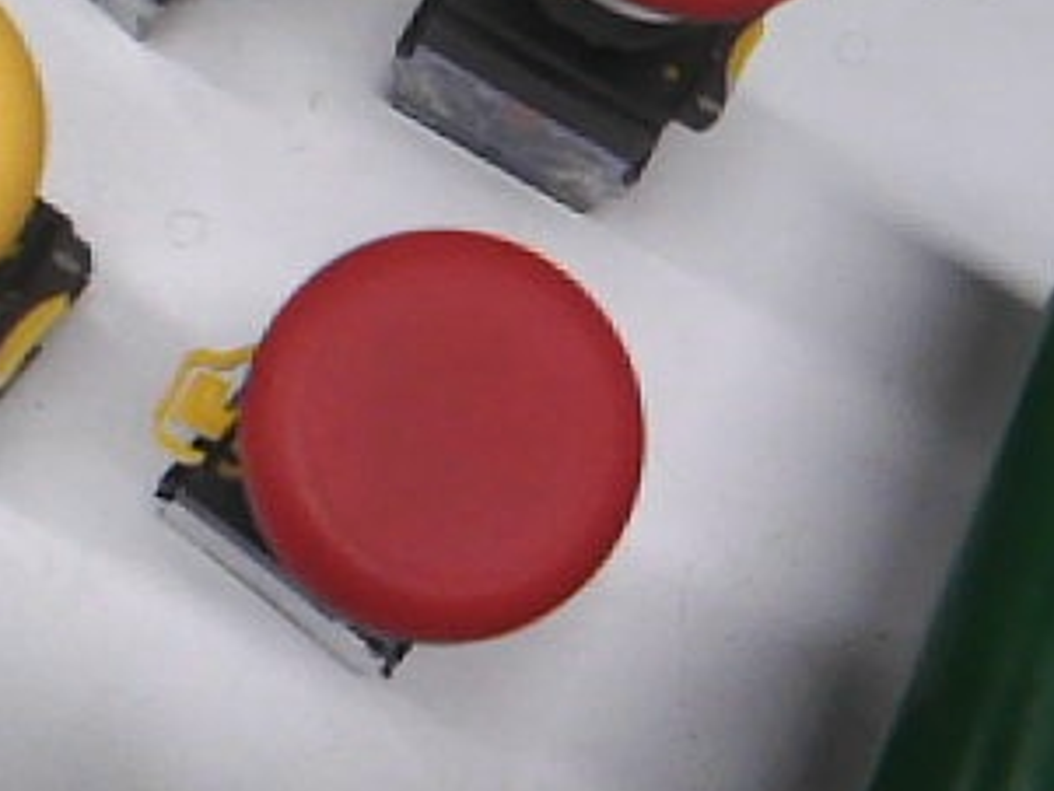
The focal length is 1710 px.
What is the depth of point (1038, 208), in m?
0.266
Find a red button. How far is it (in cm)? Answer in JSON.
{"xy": [442, 404], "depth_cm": 15.8}
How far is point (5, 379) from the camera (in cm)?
18.8
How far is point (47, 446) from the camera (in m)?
0.222
